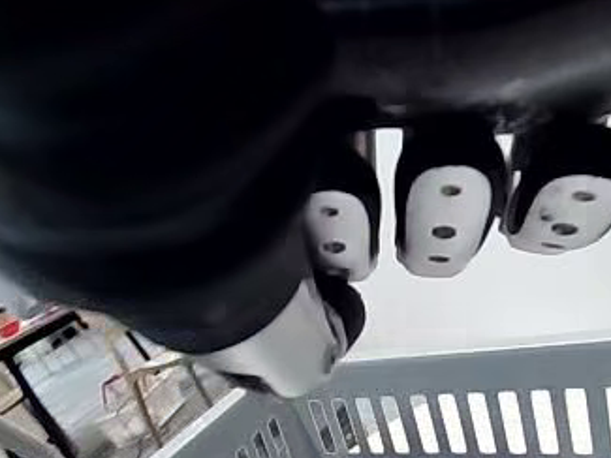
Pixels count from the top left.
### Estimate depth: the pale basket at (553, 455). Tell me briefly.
Close to 24.0 centimeters.

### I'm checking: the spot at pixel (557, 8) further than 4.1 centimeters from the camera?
Yes.

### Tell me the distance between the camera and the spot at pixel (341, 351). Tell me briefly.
Somewhere near 11.1 centimeters.

